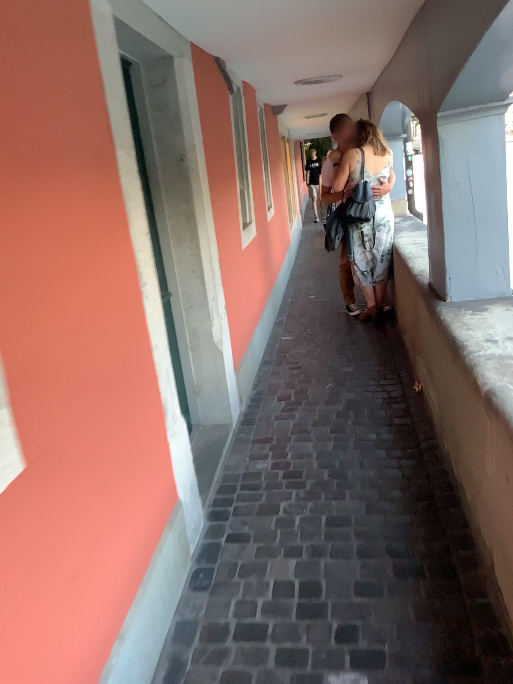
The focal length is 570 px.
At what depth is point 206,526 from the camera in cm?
229

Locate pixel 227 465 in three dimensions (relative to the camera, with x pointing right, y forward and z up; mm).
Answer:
(-135, 2740, -626)

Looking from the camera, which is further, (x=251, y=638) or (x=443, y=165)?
(x=443, y=165)

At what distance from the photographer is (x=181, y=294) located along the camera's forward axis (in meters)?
2.96

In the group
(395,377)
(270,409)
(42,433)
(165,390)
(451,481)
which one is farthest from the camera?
(395,377)

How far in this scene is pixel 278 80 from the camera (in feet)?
14.4

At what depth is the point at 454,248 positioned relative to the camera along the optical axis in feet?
8.90

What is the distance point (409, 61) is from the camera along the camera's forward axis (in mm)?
3299

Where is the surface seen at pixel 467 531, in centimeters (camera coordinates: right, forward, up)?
(76, 203, -70)

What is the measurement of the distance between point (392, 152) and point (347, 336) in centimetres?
159

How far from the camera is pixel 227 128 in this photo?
138 inches

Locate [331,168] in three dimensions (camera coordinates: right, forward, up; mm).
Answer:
(628, 4715, 1373)

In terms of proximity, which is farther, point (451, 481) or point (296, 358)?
point (296, 358)

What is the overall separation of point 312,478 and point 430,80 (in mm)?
1776

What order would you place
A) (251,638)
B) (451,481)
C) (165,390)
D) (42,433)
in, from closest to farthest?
1. (42,433)
2. (251,638)
3. (165,390)
4. (451,481)

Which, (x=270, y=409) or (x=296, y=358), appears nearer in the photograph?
(x=270, y=409)

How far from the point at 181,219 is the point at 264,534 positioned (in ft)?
5.12

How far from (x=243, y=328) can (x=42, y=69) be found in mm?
2678

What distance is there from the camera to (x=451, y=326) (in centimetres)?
235

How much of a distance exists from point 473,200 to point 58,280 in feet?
6.64

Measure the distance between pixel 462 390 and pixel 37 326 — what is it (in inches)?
56.9

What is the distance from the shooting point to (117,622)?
4.79 ft

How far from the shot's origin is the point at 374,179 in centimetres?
479
